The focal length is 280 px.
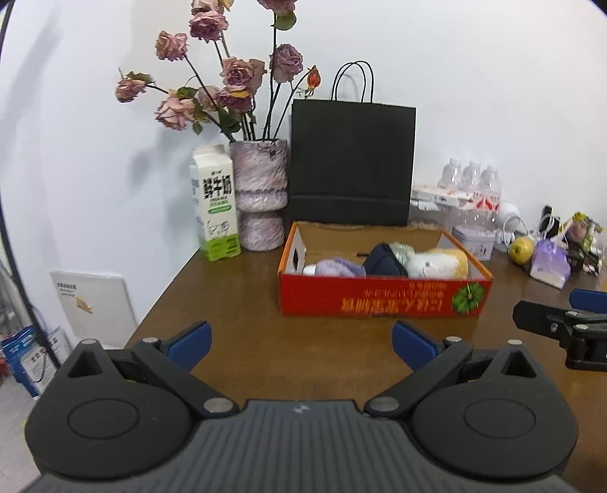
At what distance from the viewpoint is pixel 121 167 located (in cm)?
67.0

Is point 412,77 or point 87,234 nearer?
point 412,77

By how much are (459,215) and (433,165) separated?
5.75 inches

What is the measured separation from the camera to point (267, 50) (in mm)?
553

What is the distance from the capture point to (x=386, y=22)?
1.666ft

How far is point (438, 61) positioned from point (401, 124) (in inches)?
10.75

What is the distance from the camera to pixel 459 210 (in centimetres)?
64.6

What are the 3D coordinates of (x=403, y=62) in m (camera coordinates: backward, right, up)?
(-0.550, 0.251, 0.472)

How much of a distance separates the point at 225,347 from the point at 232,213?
1.013ft

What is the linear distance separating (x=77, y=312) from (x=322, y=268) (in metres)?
1.072

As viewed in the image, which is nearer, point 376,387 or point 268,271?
point 376,387

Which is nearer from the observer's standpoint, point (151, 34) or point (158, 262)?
point (151, 34)

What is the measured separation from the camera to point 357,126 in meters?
0.524

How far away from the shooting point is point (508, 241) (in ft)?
2.163

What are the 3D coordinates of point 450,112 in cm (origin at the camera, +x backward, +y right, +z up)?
(-59.3, 38.1, 36.1)

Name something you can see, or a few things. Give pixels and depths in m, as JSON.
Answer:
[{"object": "milk carton", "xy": [214, 205], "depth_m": 0.544}, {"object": "red cardboard box", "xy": [383, 300], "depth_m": 0.391}, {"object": "black paper bag", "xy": [351, 163], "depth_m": 0.554}, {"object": "white-and-yellow plush toy", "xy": [436, 264], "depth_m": 0.388}, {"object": "dark pouch", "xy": [383, 262], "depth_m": 0.446}]

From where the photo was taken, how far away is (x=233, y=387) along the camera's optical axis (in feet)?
0.942

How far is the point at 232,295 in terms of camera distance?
1.523 feet
